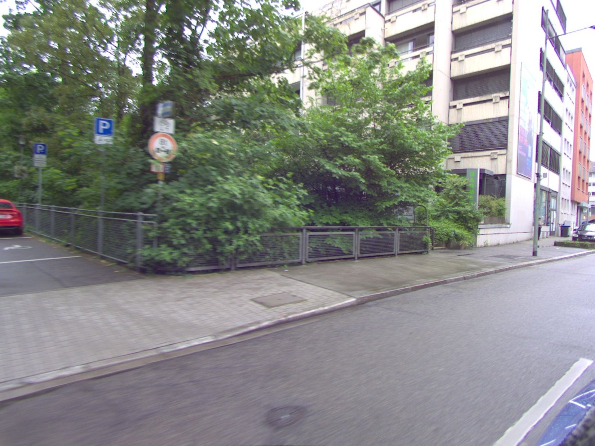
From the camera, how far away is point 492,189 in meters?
22.5

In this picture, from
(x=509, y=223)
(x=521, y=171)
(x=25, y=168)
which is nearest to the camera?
(x=25, y=168)

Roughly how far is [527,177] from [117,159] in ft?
83.0

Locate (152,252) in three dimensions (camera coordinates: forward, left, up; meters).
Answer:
(7.30, 2.91, -0.58)

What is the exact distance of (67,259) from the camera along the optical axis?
29.9 ft

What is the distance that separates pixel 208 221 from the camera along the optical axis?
26.7 ft

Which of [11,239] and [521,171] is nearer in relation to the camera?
[11,239]

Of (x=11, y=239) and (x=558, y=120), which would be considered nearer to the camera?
(x=11, y=239)

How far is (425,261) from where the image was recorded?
1170cm

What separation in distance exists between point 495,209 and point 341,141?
1116 centimetres

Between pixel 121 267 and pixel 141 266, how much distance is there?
0.87 meters

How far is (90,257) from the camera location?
9.56 m

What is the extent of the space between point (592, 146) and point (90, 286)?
5899cm

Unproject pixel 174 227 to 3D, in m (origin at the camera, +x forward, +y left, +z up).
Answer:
(7.48, 2.53, -0.09)

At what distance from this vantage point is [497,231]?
2050cm

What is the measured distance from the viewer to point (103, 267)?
8.23m

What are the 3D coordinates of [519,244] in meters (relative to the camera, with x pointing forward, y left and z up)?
(20.95, -12.28, -1.16)

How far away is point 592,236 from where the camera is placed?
2493cm

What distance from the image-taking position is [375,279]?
8238mm

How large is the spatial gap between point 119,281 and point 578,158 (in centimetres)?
4672

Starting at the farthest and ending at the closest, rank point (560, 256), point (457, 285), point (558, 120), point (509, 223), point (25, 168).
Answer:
point (558, 120), point (509, 223), point (25, 168), point (560, 256), point (457, 285)

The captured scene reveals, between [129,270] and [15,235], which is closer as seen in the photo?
[129,270]

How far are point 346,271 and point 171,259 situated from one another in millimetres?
4103
